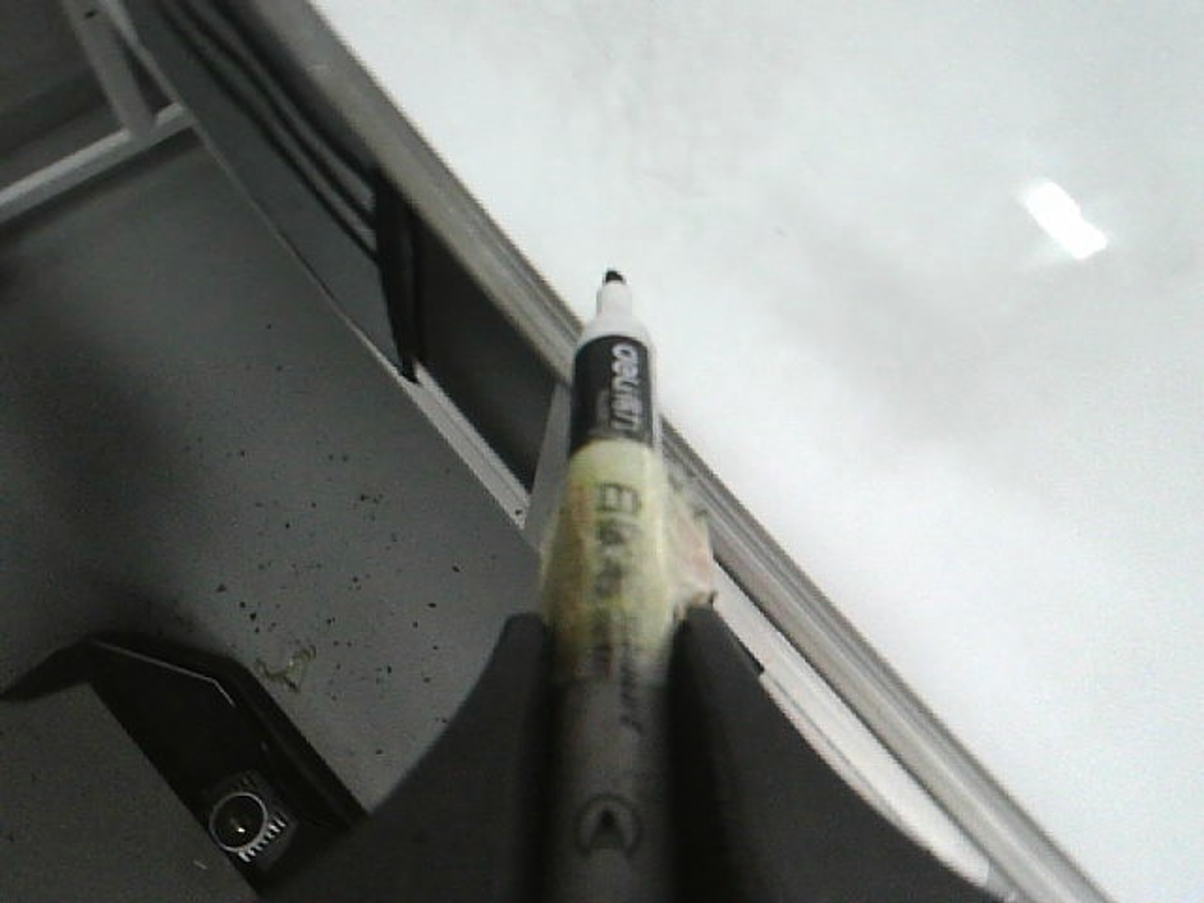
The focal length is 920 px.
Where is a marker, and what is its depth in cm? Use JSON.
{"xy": [608, 559], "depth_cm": 11.4}
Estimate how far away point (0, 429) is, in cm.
109.5
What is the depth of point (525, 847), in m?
0.074
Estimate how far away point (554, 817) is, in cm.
9.0
